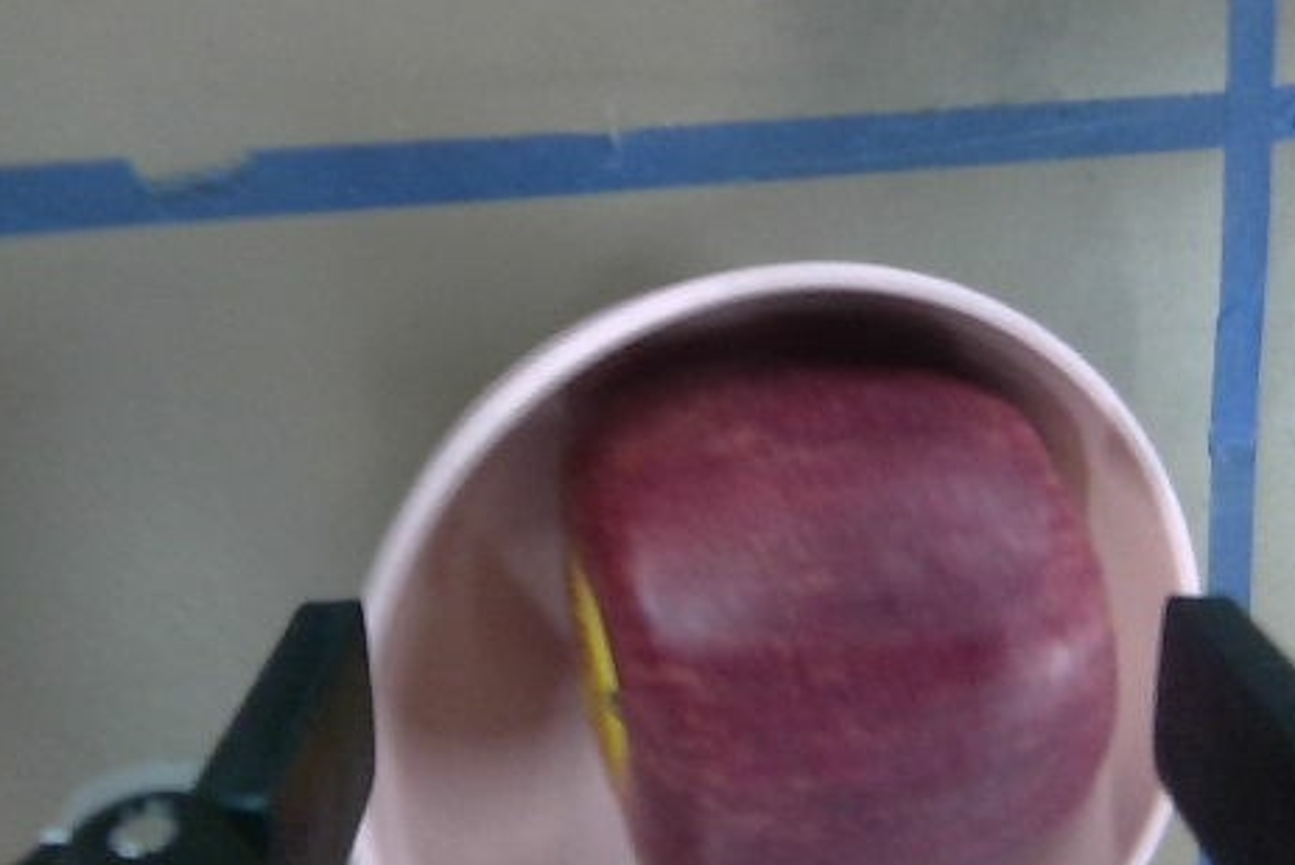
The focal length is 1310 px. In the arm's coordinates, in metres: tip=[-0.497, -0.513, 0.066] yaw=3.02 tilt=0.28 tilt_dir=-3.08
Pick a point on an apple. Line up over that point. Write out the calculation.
Apple: at (840, 580)
Where the gripper would land: (760, 640)
Error right in the image ~ 0.007 m
Error up in the image ~ 0.009 m
Image right, in the arm's axes = (cos(yaw), sin(yaw)) = (cos(3.02), sin(3.02)) = (-0.993, 0.121)
Image up, in the arm's axes = (-sin(yaw), cos(yaw)) = (-0.121, -0.993)
Move = error right * image right + error up * image up = 0.007 * (-0.993, 0.121) + 0.009 * (-0.121, -0.993) = (-0.008, -0.008) m
Target = tip + move = (-0.497, -0.513) + (-0.008, -0.008) = (-0.505, -0.521) m
Distance to move = sqrt((-0.008)**2 + (-0.008)**2) = 0.011 m
Lined up before the move (within 0.02 m)? 0.011 < 0.02, so yes
